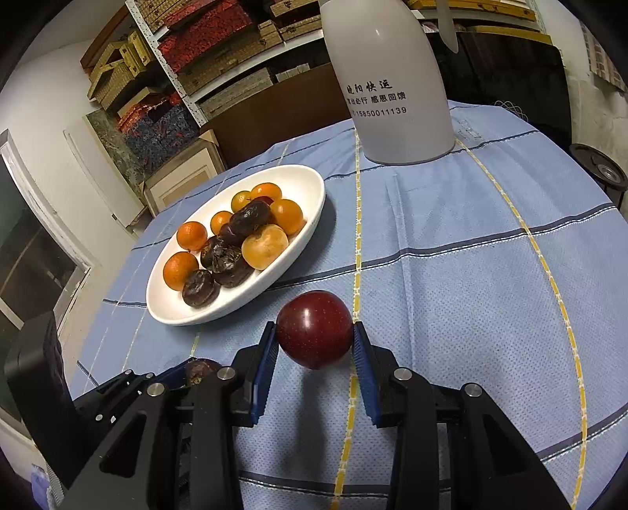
Operator: What's the length of the vector from point column 317, row 231 to point column 404, row 256 (mm)? Tell me briefly.
Robot: As the crow flies, point column 317, row 231 to point column 404, row 256 is 102 mm.
Operator: What margin of depth does point column 338, row 104 have over point column 471, row 380 (mm)? Tell me briefly.
Robot: Point column 338, row 104 is farther from the camera than point column 471, row 380 by 762 mm.
Operator: Point column 404, row 256 nearer to the lens than point column 378, row 373? Return a boolean.
Robot: false
Operator: Guess how far point column 362, row 168 is from the lens. I need it in mm. Tell me briefly.
Robot: Point column 362, row 168 appears at a camera distance of 302 mm.
